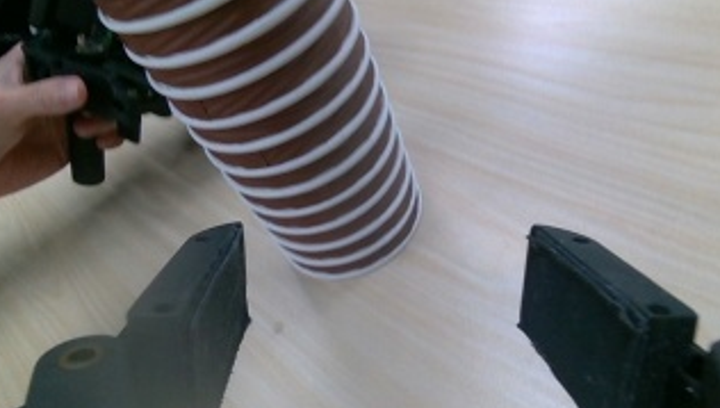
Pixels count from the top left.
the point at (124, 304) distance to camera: 0.308 m
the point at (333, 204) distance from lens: 0.223 m
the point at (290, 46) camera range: 0.170 m
